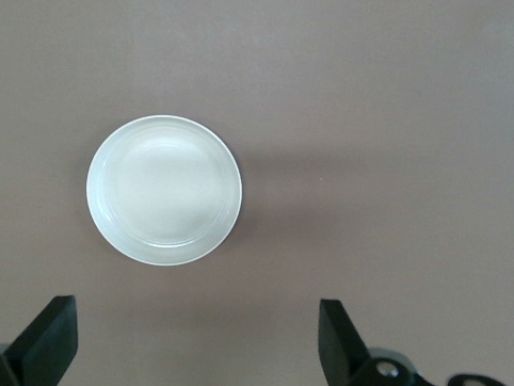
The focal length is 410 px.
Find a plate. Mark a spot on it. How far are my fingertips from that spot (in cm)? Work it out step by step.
Where the fingertips would meet: pixel (201, 307), depth ≈ 16.4 cm
Plate: pixel (163, 182), depth ≈ 54.7 cm
Ahead = object depth − fingertip depth = 54.7 − 16.4 = 38.3 cm
Right of the fingertips ≈ -7.5 cm
Down from the fingertips ≈ -2.6 cm
Distance = √(ahead² + right² + down²) = √(38.3² + (-7.5)² + (-2.6)²) = 39.1 cm
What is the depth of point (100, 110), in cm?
53.5
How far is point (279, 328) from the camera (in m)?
0.58
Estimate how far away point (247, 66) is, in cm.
52.7
